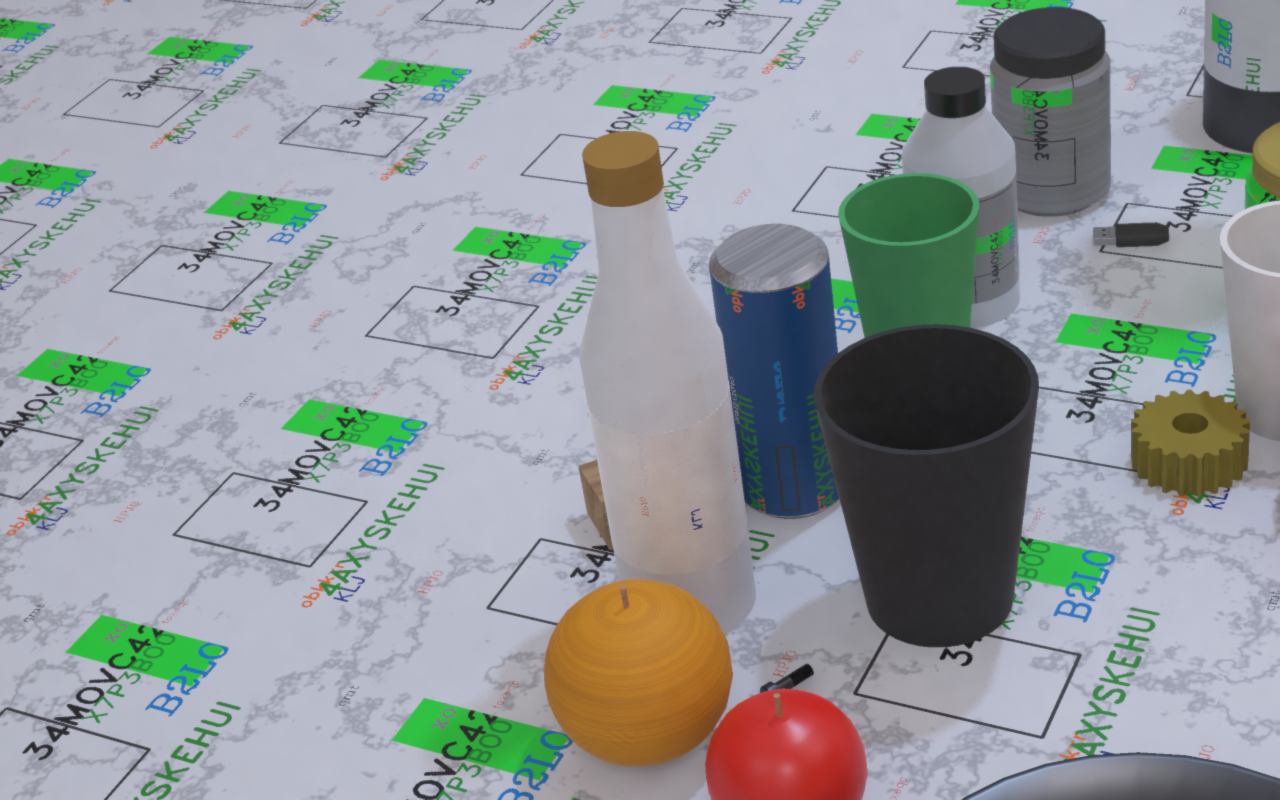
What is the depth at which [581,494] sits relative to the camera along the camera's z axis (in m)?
1.04

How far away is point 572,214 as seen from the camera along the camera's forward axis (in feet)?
4.15

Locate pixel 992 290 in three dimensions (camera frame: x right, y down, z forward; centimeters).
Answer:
(18.1, -5.6, 110.3)

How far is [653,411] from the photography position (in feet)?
2.86

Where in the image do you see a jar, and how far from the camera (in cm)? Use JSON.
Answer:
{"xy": [1054, 107], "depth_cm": 114.6}

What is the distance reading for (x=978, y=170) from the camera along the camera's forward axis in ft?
3.49

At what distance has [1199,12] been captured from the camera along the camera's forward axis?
1.37m

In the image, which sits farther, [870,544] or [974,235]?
[974,235]

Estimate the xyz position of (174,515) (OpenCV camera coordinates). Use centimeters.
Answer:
(-23.2, 5.8, 107.3)

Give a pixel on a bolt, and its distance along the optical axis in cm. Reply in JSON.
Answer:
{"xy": [790, 679], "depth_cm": 90.8}

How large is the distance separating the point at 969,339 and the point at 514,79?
0.58m

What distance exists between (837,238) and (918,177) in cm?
15.1

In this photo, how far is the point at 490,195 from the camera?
1295 millimetres

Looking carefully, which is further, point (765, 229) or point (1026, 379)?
point (765, 229)

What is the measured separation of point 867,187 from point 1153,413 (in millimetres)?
177

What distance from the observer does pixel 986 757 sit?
0.87 metres

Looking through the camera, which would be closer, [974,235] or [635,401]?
[635,401]

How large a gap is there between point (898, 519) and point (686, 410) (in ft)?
0.32

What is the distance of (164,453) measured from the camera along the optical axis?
3.668 feet
